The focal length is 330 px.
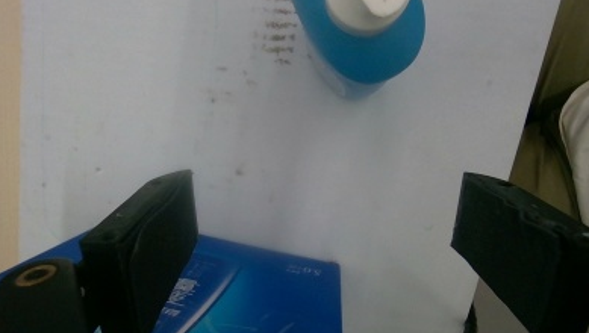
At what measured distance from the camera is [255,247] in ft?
1.123

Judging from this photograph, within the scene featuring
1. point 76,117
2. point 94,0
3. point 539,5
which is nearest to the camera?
point 539,5

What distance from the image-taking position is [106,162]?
349mm

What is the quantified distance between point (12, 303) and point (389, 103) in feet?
0.994

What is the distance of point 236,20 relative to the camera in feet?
1.022

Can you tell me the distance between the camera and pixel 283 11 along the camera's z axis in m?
0.306

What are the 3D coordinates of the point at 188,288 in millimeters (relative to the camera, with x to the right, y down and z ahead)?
(-81, 94, 251)

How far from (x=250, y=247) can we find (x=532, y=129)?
41.4cm

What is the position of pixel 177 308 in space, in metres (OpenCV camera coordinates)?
(-0.081, 0.098, 0.227)

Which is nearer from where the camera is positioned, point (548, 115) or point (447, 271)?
point (447, 271)

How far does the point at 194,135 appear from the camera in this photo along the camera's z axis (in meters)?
0.334

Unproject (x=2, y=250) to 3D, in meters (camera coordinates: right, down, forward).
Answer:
(-0.344, 0.099, 0.382)

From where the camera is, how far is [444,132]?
1.018ft

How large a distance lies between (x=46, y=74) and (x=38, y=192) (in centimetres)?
13.1

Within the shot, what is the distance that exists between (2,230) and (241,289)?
1.050 feet

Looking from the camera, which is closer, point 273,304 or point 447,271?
point 273,304

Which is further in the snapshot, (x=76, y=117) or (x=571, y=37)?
(x=571, y=37)

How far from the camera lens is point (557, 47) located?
40.3 cm

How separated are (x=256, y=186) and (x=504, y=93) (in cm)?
25.0

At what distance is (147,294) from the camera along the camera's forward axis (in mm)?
70

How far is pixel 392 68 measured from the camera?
0.505 ft

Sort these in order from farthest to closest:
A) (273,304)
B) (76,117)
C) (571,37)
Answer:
1. (571,37)
2. (76,117)
3. (273,304)

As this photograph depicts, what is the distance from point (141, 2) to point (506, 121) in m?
0.366
